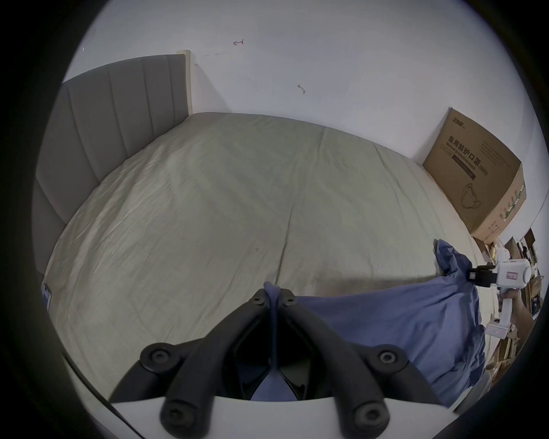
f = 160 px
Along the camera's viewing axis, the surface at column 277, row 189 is 12.9 in out.
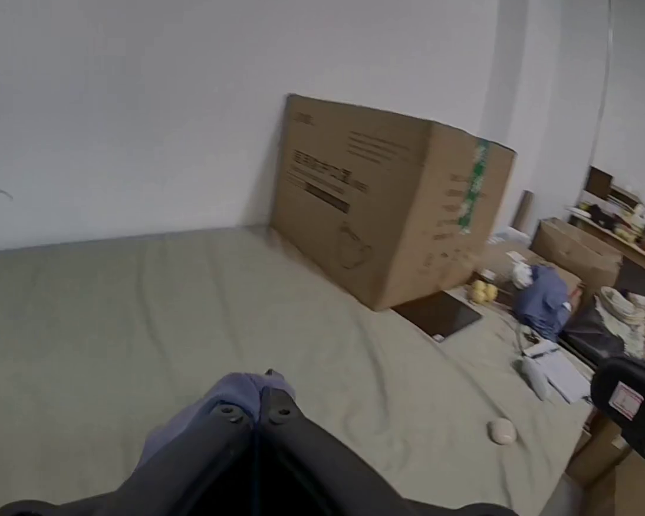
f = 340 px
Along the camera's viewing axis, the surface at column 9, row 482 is 9.3 in out.
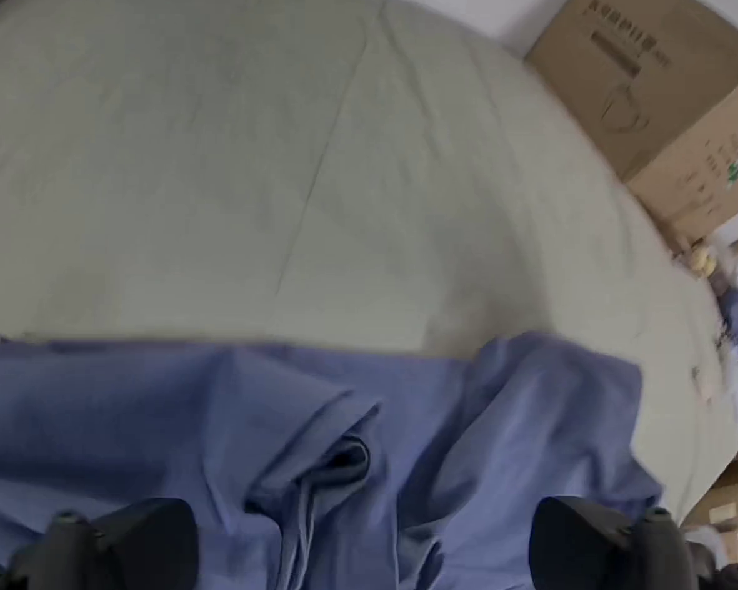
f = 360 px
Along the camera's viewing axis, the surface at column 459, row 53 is 22.4 in out.
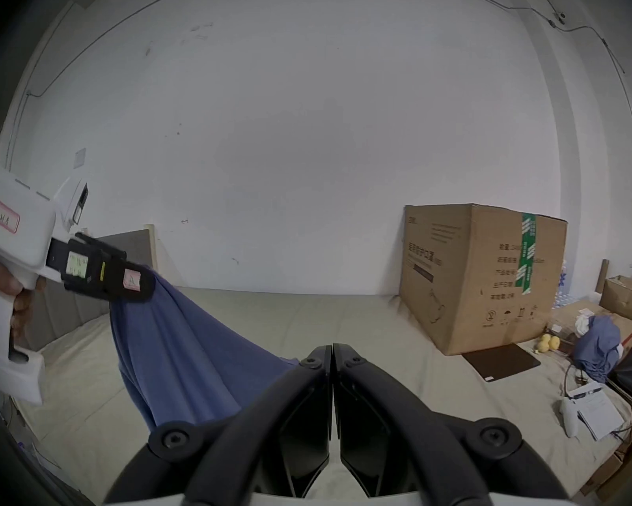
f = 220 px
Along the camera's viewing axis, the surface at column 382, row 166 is 42.6 in out.
